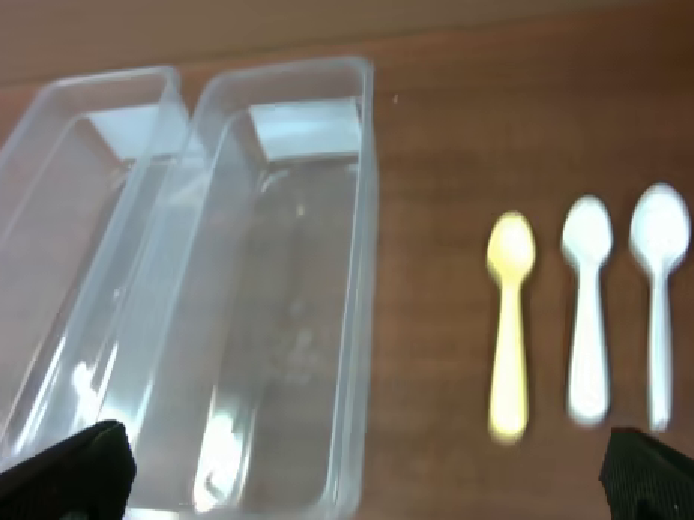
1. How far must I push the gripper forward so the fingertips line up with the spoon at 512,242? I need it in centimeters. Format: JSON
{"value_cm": 26.2}
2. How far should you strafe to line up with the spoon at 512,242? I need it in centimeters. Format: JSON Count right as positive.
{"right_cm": 10.5}
